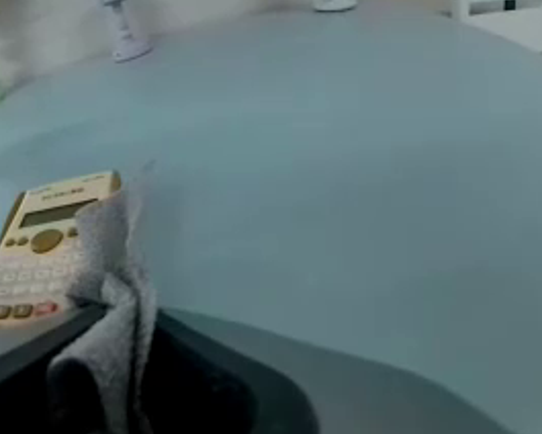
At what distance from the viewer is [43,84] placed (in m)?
0.427

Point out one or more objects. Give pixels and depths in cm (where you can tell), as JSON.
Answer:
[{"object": "calculator", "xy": [41, 256], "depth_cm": 13.1}, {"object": "grey cloth", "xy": [109, 367]}]

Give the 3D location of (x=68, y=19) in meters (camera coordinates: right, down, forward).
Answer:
(-0.380, -0.403, 0.448)

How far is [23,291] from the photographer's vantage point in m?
0.114

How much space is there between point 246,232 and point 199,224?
1.05 inches

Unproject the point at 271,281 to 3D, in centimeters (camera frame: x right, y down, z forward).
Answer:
(0.1, 2.8, 14.5)

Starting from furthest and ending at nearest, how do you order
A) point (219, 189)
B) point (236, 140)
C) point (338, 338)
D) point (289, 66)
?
point (289, 66) > point (236, 140) > point (219, 189) > point (338, 338)

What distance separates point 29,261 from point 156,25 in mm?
580

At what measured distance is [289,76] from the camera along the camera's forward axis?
30.9 cm

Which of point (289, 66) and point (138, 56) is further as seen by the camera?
point (138, 56)

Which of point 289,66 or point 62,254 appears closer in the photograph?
point 62,254

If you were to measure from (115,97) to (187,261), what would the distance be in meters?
0.277

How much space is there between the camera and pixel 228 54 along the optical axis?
39.1cm

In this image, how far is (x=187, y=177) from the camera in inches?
7.94

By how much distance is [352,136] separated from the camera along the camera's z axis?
223mm

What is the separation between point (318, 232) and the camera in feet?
0.537

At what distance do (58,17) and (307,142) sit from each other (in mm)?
597

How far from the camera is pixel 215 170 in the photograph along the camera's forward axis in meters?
0.204
